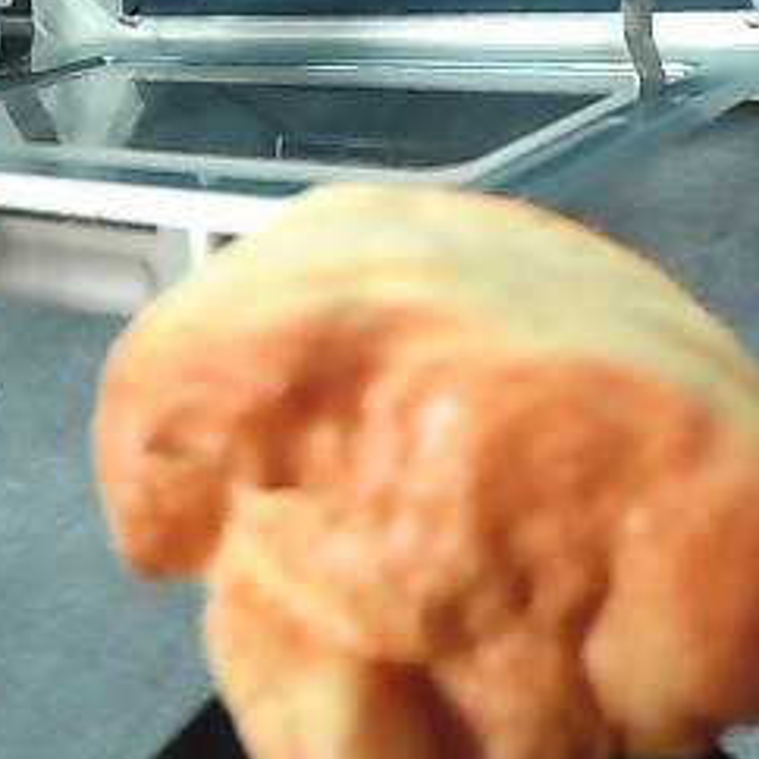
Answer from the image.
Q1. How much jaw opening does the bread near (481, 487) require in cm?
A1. Around 4.3 centimeters

